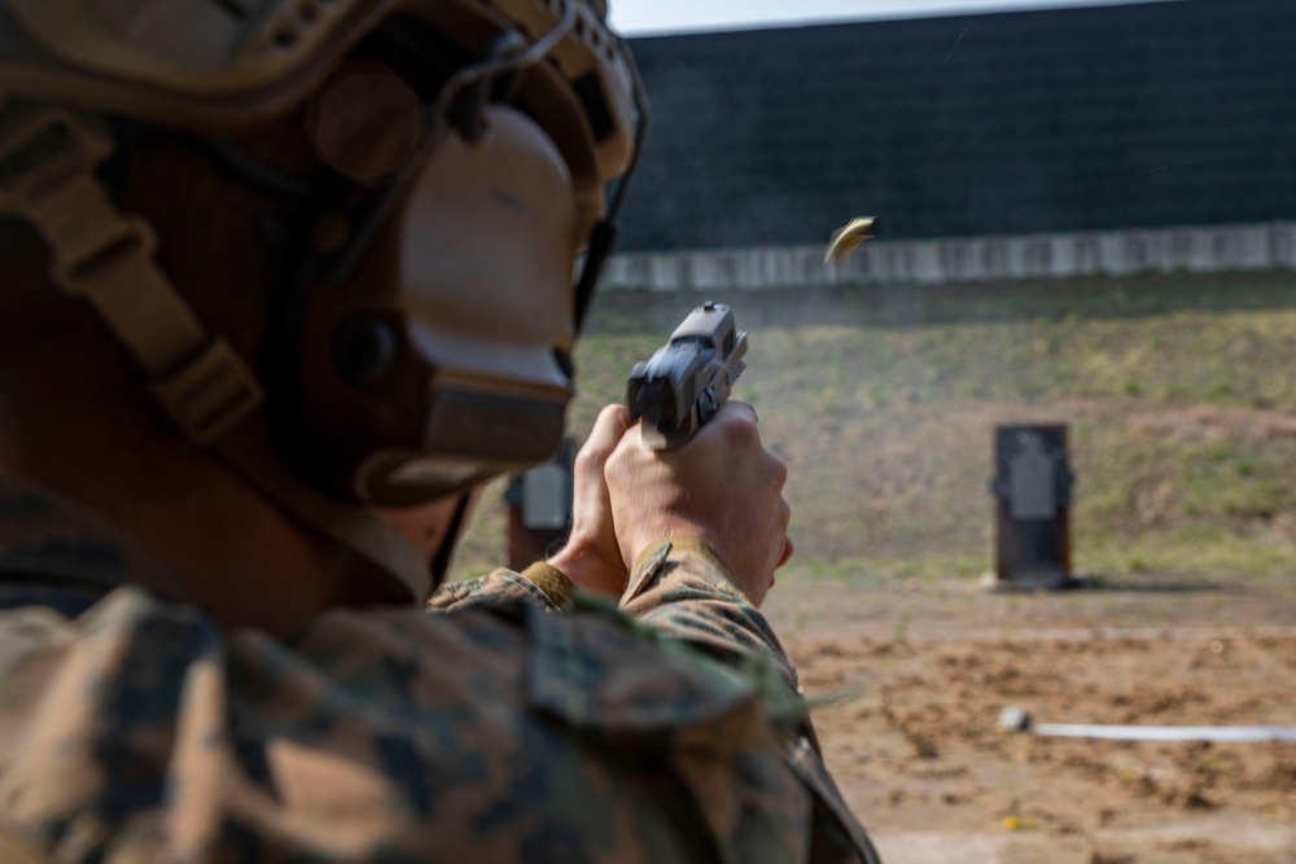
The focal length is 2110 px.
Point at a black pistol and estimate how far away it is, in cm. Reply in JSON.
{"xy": [687, 377], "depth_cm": 112.7}
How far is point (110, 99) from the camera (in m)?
0.749
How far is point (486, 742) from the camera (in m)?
0.731
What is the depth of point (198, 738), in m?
0.704
